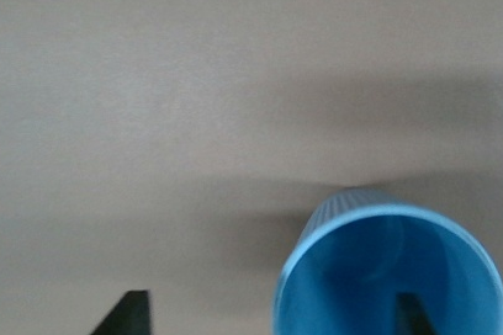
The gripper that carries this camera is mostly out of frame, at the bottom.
claw tip to the carried blue cup distance - 4 in.
